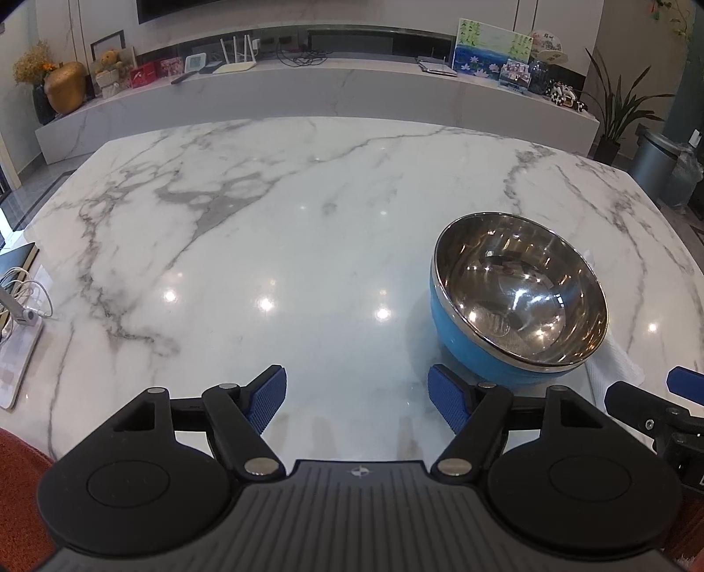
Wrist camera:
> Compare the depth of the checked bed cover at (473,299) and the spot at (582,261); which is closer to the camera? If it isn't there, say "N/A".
N/A
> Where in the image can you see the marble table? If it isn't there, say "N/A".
(273,220)
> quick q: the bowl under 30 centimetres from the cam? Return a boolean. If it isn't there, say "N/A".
true
